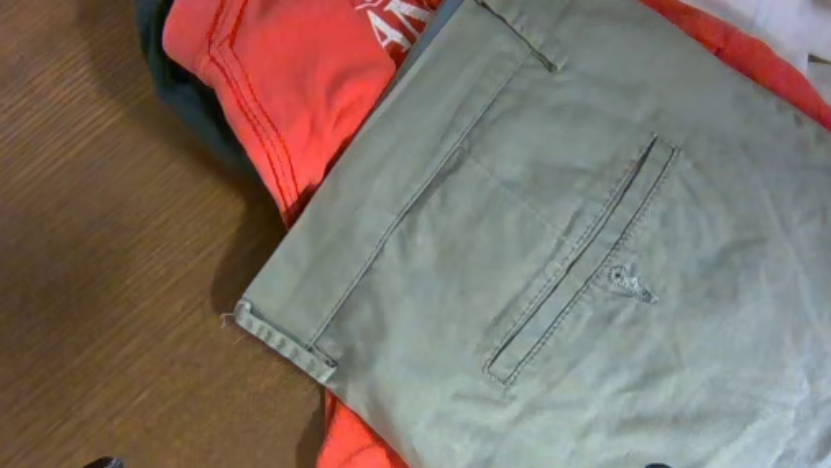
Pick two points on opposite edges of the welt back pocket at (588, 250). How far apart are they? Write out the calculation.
Physical span: about 13.6 cm
Opposite edges: (494, 380), (666, 143)
Span in pixels = sqrt((666 - 494)^2 + (380 - 143)^2) = 293 px
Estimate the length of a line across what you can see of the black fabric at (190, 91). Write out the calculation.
Physical span: about 1.8 cm
Opposite edges: (166, 104), (204, 85)
Span in pixels = sqrt((204 - 166)^2 + (104 - 85)^2) = 42 px
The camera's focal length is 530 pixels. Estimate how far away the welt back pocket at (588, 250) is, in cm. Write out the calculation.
Depth = focal length * physical span / span in pixels = 530 * 13.6 / 293 = 24.6 cm
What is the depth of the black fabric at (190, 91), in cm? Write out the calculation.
Depth = focal length * physical span / span in pixels = 530 * 1.8 / 42 = 22.7 cm
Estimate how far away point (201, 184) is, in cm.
25.7
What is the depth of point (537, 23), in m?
0.238
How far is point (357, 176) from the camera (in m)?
0.226
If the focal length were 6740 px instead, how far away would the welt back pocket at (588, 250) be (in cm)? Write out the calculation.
Depth = focal length * physical span / span in pixels = 6740 * 13.6 / 293 = 312.8 cm
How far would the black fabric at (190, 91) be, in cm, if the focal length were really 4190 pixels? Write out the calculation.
Depth = focal length * physical span / span in pixels = 4190 * 1.8 / 42 = 179.6 cm
